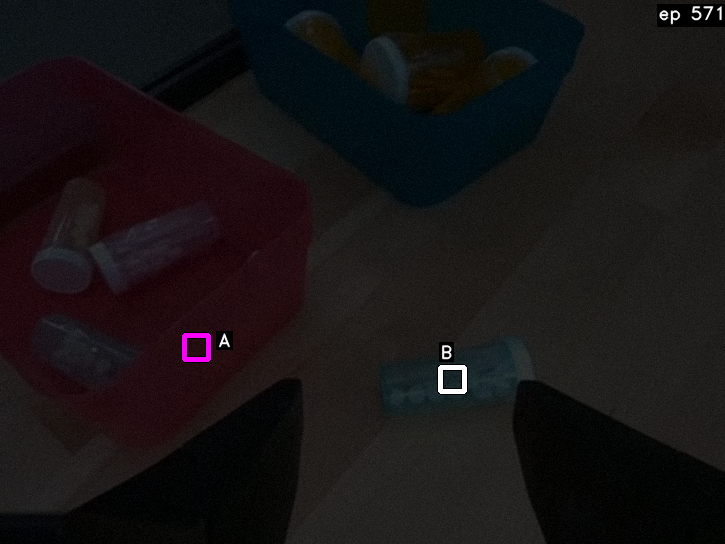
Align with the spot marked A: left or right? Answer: Left, I think.
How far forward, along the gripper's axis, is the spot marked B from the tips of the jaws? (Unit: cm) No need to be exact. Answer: About 12 cm, forward only.
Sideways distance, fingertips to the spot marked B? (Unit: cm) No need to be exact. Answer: It's 3 cm to the right.
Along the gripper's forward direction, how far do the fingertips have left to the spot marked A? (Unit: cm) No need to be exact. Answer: Looks like 10 cm.
